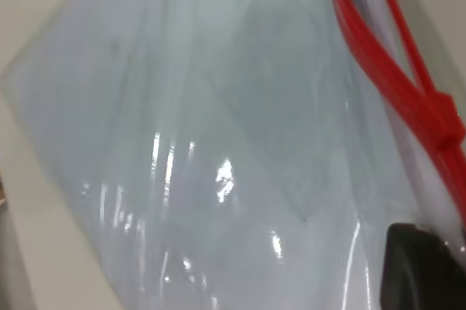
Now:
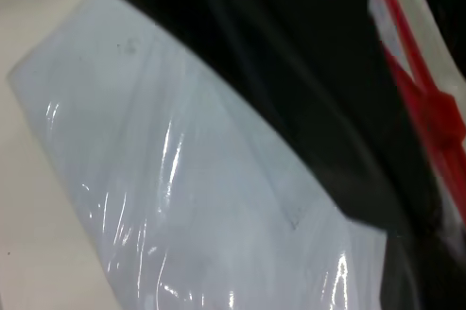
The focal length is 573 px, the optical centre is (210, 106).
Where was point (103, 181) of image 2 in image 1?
[115, 136]
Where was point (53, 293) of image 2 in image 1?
[72, 251]
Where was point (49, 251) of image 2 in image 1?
[66, 210]
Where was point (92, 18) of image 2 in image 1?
out of view
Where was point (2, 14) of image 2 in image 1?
out of view
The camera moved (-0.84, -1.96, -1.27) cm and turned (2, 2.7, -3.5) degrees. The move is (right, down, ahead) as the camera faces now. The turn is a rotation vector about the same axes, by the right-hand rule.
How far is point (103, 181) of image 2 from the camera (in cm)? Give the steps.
Same point in image 1: (115, 136)
Lens distortion: small
With the camera's turn undone = (115, 136) rotated by (-2, -2.7, 3.5) degrees = (84, 150)
Parallax in y = 150 − 181 = -31 px
Pixels from centre = 150 − 106 = 44 px
Depth = (focal length × move down − pixels from centre × move ahead) ÷ parallax = (573 × (-1.96) − 44 × (-1.27)) ÷ (-31) = (-1123.08 − (-55.88)) ÷ (-31) = -1067.2 ÷ (-31) = 34.4 cm
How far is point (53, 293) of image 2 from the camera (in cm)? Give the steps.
Same point in image 1: (72, 251)
Lens distortion: small
With the camera's turn undone = (72, 251) rotated by (-2, -2.7, 3.5) degrees = (32, 265)
Parallax in y = 265 − 293 = -28 px
Pixels from centre = 265 − 106 = 159 px
Depth = (focal length × move down − pixels from centre × move ahead) ÷ parallax = (573 × (-1.96) − 159 × (-1.27)) ÷ (-28) = (-1123.08 − (-201.93)) ÷ (-28) = -921.15 ÷ (-28) = 32.9 cm
